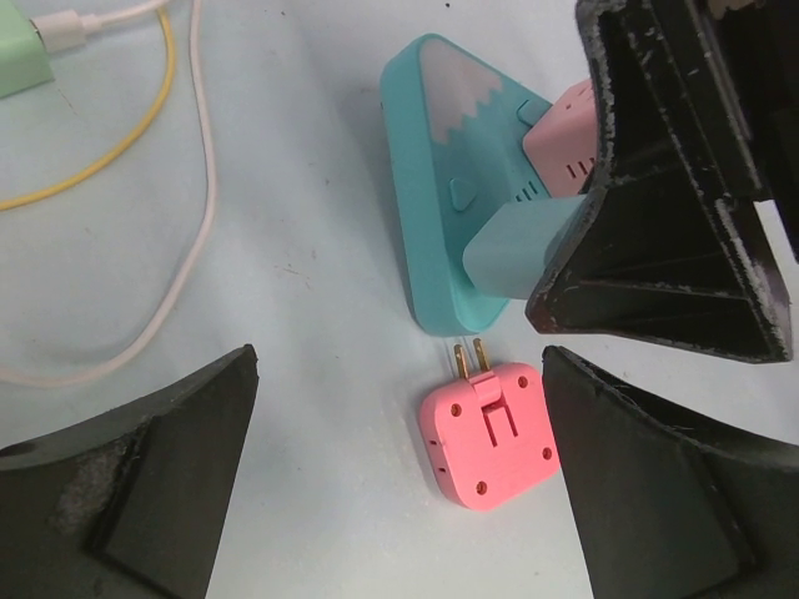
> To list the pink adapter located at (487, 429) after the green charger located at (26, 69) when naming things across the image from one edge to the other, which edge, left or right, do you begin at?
Left
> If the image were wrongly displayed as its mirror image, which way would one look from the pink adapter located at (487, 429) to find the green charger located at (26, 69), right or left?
Right
